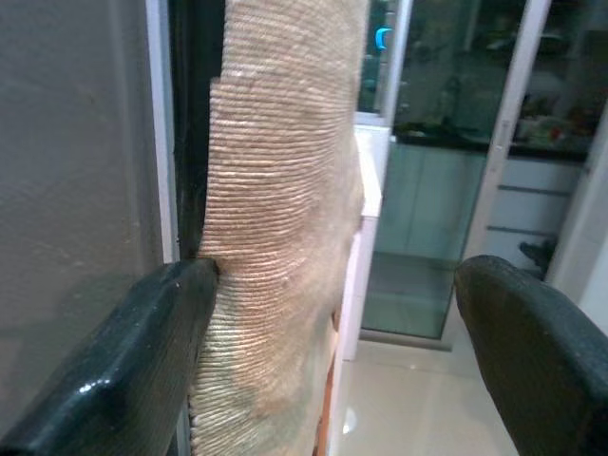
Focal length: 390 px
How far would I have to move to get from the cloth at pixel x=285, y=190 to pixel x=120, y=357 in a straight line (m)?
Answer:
0.057 metres
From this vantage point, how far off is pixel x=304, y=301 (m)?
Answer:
0.135 metres
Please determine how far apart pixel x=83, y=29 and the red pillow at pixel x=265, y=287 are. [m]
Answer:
No red pillow in view
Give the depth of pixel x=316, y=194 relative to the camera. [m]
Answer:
0.116 metres
